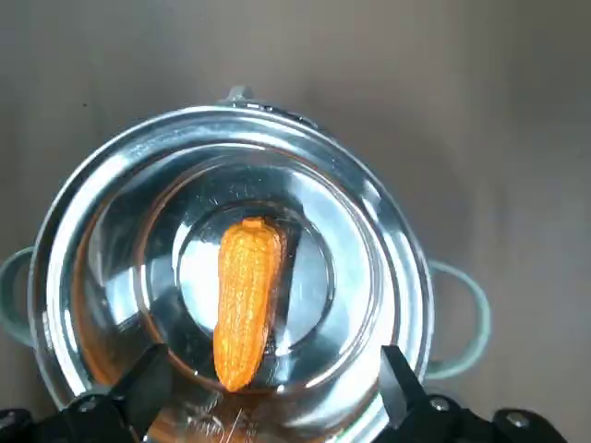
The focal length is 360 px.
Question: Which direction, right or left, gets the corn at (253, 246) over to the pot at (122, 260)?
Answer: left

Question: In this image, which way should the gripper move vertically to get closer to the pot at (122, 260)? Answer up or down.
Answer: up

